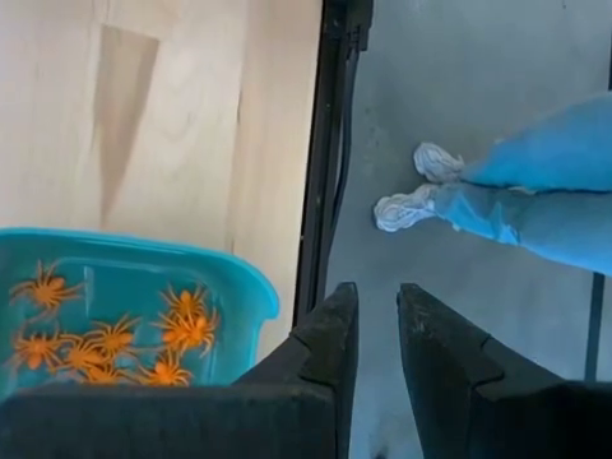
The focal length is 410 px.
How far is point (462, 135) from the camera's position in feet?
4.309

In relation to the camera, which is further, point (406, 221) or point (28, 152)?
point (406, 221)

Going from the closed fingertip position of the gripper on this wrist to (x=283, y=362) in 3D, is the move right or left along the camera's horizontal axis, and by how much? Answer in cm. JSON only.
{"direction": "left", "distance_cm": 2.4}

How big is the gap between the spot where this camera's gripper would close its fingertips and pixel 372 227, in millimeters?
1123

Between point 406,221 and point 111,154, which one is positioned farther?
point 406,221

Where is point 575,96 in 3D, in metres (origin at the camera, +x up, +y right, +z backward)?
(0.510, 1.028, -1.480)

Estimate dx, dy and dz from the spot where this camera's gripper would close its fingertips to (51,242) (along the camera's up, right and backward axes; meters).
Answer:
(0.014, -0.137, -0.092)

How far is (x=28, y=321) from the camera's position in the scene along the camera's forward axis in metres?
0.238

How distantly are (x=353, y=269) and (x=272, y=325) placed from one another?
0.927 m

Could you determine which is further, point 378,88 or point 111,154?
point 378,88

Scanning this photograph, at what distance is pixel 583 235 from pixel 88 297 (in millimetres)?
766

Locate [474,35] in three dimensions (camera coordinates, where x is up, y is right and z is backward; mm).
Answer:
(648, 562, -1326)

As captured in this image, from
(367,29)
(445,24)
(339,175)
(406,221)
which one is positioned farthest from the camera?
(445,24)

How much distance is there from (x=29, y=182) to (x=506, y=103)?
147.1 centimetres

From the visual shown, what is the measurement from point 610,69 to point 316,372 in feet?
6.645

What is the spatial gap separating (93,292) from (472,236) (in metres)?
1.273

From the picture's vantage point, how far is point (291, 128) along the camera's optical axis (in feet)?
0.955

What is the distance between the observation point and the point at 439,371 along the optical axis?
71 millimetres

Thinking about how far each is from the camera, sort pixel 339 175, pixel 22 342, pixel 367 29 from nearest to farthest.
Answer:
1. pixel 22 342
2. pixel 367 29
3. pixel 339 175

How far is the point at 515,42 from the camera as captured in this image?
4.530 feet

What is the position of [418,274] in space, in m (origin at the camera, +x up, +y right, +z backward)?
(-0.142, 0.354, -1.266)

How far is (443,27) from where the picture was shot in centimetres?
128.8

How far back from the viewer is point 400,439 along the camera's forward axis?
4.134ft

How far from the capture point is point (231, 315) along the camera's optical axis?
0.862 feet

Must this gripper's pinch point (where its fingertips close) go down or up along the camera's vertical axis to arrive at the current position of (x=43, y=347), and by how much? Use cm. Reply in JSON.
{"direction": "down", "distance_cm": 4.5}

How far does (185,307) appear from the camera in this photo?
0.261 m

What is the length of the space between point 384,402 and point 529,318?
628 mm
